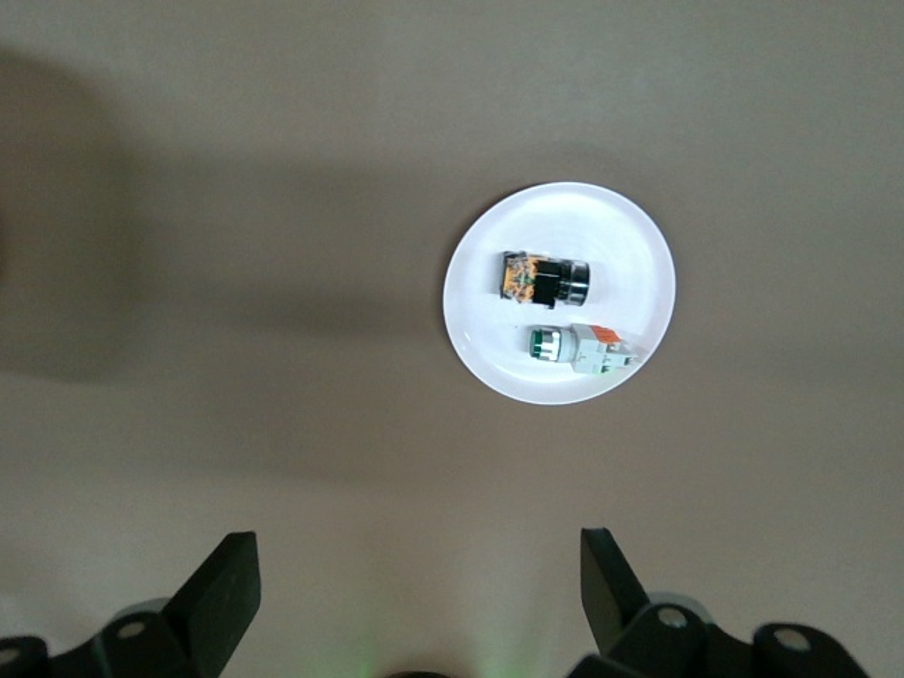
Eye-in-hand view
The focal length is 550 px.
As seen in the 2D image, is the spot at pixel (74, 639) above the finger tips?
no

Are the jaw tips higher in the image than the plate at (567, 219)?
no

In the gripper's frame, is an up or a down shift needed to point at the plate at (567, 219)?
up

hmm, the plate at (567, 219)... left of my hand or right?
right

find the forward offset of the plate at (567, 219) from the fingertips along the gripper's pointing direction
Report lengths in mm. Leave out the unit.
271

